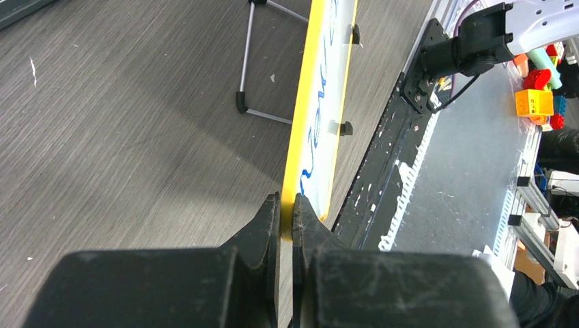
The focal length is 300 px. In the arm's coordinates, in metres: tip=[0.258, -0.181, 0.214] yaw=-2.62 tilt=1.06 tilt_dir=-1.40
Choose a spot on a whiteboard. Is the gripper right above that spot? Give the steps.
Whiteboard: pixel (312, 93)
Spot straight below the gripper: (189, 195)
Gap right in the picture ≈ 0.005 m
Gap up in the picture ≈ 0.051 m
Picture right, in the arm's axes = (cos(yaw), sin(yaw)) = (cos(-2.62), sin(-2.62)) = (-0.867, -0.498)
Picture up, in the arm's axes = (-sin(yaw), cos(yaw)) = (0.498, -0.867)
Move = gap right × picture right + gap up × picture up = 0.005 × (-0.867, -0.498) + 0.051 × (0.498, -0.867) = (0.021, -0.047) m
Goal = tip + move = (0.258, -0.181) + (0.021, -0.047) = (0.279, -0.228) m
Distance to move = √(0.021² + (-0.047)²) = 0.051 m
Lined up (within 0.02 m)? 0.051 ≥ 0.02, so no
